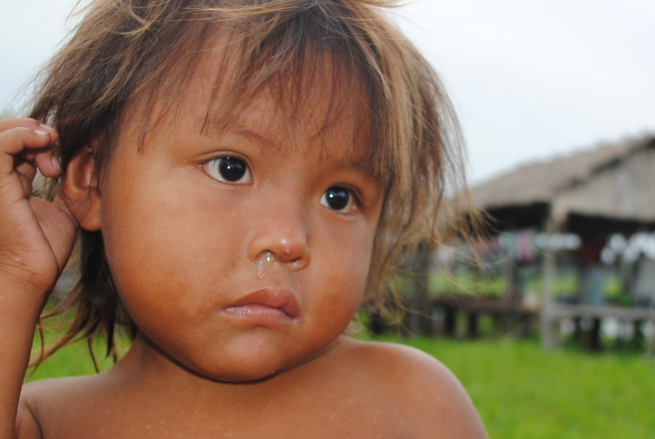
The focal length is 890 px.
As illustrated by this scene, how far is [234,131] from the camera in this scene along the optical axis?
3.15ft

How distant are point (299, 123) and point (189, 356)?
273mm

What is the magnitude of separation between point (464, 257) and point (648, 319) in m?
13.4

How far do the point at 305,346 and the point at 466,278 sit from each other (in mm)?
876

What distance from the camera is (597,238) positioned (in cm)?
1714

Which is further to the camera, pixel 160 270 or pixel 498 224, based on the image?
pixel 498 224

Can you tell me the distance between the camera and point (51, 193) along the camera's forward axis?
123cm

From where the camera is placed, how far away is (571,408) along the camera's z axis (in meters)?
6.92

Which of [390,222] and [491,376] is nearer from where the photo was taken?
[390,222]

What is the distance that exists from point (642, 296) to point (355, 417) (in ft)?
52.1

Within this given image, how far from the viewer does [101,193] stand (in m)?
1.07

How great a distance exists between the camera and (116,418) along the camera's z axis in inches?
41.8

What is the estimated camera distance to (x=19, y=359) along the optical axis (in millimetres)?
919

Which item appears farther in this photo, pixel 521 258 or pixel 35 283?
pixel 521 258

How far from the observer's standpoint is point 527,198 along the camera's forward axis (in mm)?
13686

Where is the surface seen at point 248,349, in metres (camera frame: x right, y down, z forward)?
(-0.08, 0.14, 0.93)

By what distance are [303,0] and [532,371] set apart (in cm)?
901

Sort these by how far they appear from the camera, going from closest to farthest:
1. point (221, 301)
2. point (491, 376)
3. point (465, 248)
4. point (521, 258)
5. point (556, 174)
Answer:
point (221, 301) → point (465, 248) → point (491, 376) → point (556, 174) → point (521, 258)

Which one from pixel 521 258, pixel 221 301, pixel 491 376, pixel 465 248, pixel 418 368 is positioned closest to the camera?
pixel 221 301

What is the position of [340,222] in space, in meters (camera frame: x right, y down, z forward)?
(0.02, 0.00, 1.00)

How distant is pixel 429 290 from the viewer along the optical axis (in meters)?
15.9

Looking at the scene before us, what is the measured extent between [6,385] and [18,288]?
102 millimetres

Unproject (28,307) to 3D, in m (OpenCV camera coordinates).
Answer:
(-0.30, 0.09, 0.95)
